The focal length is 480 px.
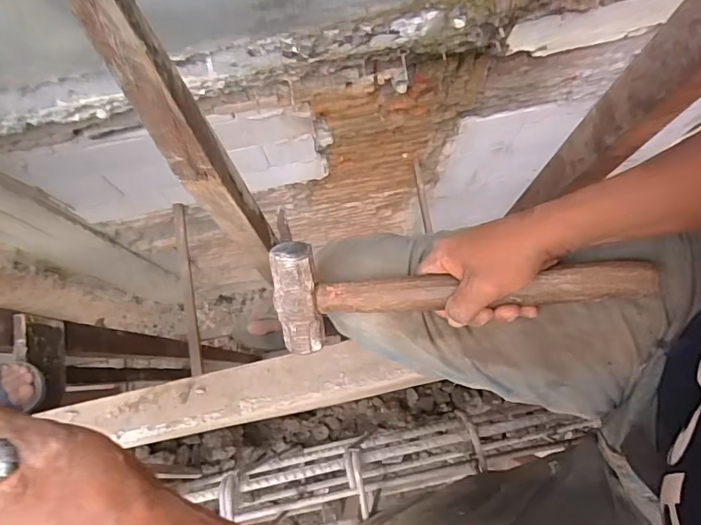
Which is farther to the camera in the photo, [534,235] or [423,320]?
[423,320]

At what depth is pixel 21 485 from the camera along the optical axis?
0.272 m

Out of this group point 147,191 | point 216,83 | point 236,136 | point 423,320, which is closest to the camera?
point 423,320

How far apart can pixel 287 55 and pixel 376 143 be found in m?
0.765

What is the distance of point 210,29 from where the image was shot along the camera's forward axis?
1.154 m

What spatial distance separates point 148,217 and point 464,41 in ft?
5.080

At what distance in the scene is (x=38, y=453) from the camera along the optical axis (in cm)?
27.3

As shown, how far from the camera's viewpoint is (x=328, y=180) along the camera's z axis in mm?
2288

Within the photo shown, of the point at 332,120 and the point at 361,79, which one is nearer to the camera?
the point at 361,79

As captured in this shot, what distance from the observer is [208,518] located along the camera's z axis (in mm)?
307

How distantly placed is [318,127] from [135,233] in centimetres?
113.1

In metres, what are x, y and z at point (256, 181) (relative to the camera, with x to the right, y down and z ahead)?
(-0.401, -0.346, 2.067)

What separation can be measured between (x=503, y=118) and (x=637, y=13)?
2.105ft

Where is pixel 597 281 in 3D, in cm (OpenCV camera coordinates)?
(20.0, 1.6, 39.2)

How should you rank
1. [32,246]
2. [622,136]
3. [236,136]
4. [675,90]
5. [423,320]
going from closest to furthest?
[423,320] → [675,90] → [622,136] → [236,136] → [32,246]

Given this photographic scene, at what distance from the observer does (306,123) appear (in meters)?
1.724

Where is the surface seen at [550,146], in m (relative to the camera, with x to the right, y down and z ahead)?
(0.961, -0.557, 2.323)

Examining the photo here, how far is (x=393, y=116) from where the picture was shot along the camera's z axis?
1797mm

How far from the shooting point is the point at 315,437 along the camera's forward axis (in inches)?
32.98

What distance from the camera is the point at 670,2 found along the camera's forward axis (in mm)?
1402

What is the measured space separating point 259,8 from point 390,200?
5.308 ft

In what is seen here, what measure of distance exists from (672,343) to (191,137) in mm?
463

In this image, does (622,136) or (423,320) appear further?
(622,136)
